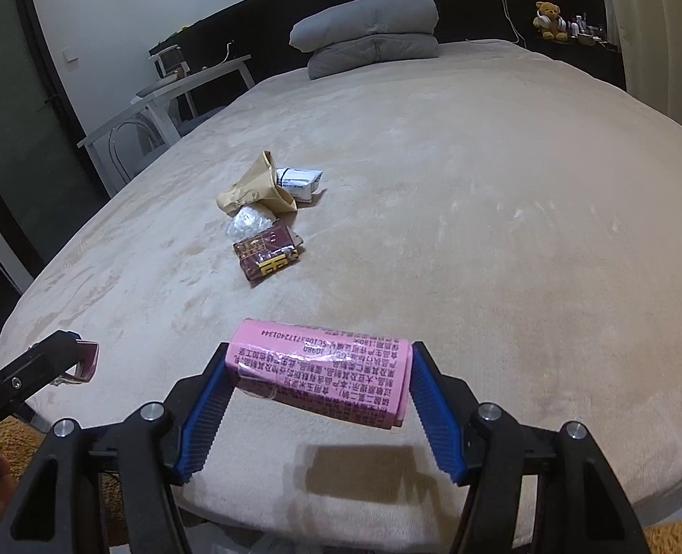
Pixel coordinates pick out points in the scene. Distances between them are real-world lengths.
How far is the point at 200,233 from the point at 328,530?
366 mm

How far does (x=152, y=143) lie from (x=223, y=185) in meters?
1.543

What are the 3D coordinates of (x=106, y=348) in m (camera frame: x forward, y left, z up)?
(0.273, 0.252, -0.080)

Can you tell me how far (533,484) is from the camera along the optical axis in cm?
13.2

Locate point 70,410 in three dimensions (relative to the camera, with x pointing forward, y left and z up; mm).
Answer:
(238, 296, -153)

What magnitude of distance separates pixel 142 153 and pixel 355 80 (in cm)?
130.4

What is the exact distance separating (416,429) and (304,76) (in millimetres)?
1657

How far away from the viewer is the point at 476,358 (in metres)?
0.182

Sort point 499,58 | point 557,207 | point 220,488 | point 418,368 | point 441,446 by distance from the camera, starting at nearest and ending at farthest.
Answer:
point 441,446, point 418,368, point 220,488, point 557,207, point 499,58

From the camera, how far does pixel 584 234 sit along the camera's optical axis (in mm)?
220

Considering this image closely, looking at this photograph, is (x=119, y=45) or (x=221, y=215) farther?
(x=119, y=45)

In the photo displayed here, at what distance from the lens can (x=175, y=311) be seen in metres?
0.288

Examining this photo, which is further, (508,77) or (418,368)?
(508,77)

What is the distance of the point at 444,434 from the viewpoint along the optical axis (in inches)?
2.93

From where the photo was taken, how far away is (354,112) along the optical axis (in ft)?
1.954

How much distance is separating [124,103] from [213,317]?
1977mm

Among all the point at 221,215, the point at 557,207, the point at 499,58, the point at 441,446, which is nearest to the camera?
the point at 441,446

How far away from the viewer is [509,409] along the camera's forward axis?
159 millimetres

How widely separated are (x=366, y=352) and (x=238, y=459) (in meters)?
0.153

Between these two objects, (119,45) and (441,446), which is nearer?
(441,446)

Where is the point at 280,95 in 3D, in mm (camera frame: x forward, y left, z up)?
(1126, 233, 730)

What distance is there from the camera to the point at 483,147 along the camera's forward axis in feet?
1.203

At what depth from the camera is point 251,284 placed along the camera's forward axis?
286mm
